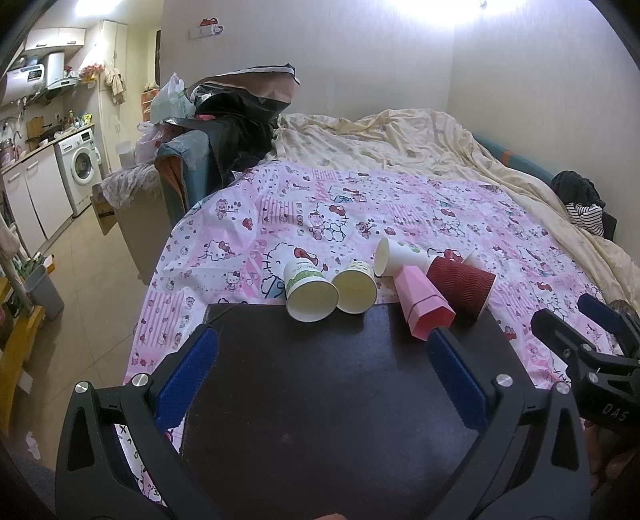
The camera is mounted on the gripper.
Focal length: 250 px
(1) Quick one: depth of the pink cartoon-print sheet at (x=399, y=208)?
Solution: Approximately 25.0 in
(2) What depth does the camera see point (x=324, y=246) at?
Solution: Approximately 19.8 in
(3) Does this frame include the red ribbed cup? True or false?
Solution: True
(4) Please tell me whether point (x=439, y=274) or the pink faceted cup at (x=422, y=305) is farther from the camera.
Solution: Point (x=439, y=274)
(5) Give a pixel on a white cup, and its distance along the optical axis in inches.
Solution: (x=395, y=256), 15.5 in
